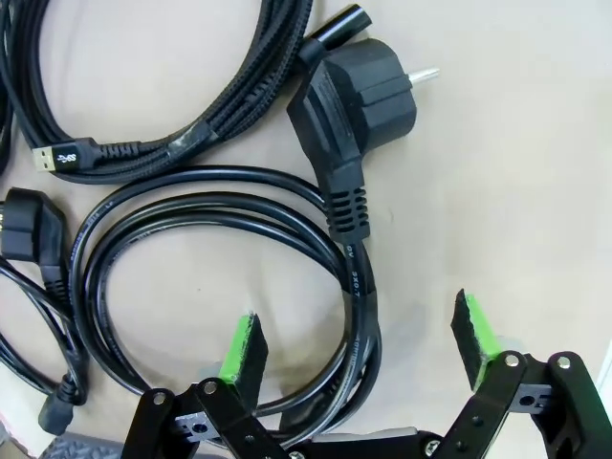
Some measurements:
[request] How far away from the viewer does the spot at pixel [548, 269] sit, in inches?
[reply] 6
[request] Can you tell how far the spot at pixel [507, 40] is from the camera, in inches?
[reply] 5
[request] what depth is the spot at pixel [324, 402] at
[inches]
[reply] 6
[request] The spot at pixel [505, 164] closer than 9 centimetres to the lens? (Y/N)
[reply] N
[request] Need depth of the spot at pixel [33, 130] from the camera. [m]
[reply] 0.13
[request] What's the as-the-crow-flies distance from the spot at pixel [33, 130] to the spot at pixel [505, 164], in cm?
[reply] 23
